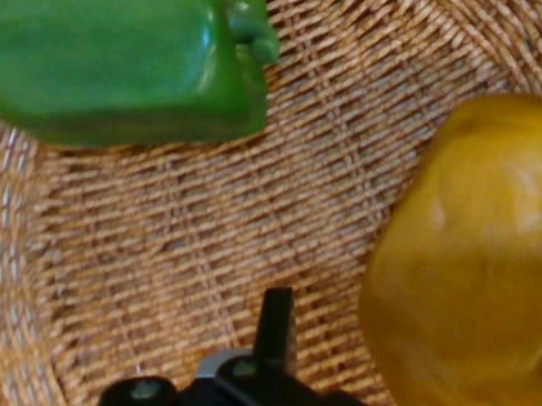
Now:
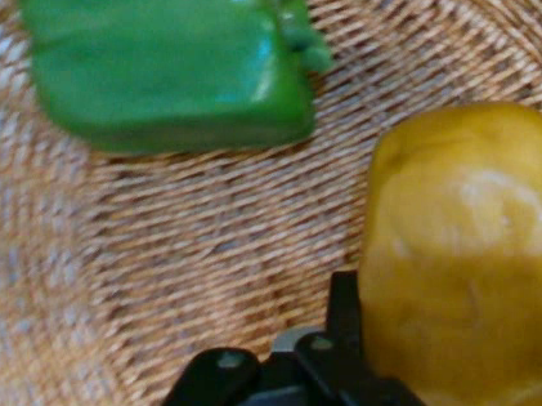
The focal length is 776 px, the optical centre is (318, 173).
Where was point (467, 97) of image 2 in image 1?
[423, 94]
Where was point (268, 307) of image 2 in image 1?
[215, 308]
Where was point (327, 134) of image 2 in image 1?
[281, 130]
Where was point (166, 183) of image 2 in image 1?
[117, 178]
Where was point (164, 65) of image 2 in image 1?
[105, 53]
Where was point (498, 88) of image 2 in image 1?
[454, 86]
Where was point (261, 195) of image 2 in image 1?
[212, 192]
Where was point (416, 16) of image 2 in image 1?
[374, 10]
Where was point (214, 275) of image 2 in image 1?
[161, 274]
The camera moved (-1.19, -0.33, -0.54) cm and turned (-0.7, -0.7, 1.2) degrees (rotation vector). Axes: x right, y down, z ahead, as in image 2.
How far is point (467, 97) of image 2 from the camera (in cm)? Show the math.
In image 1: (423, 94)
Lens distortion: small
With the camera's turn undone = (423, 94) rotated by (0.7, 0.7, -1.2) degrees = (431, 82)
Parallax in x = 431 - 467 = -36 px
Pixels from centre = 431 - 318 = 113 px
Depth = (focal length · move right - pixels from centre · move ahead) / parallax = (776 · (-1.19) - 113 · (-0.54)) / (-36) = (-923.44 - (-61.02)) / (-36) = -862.42 / (-36) = 24.0 cm
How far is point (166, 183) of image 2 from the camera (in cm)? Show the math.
In image 1: (117, 178)
Lens distortion: small
With the camera's turn undone = (117, 178) rotated by (0.7, 0.7, -1.2) degrees = (127, 173)
Parallax in x = 127 - 166 = -39 px
Pixels from centre = 127 - 318 = -191 px
Depth = (focal length · move right - pixels from centre · move ahead) / parallax = (776 · (-1.19) - (-191) · (-0.54)) / (-39) = (-923.44 - 103.14) / (-39) = -1026.58 / (-39) = 26.3 cm
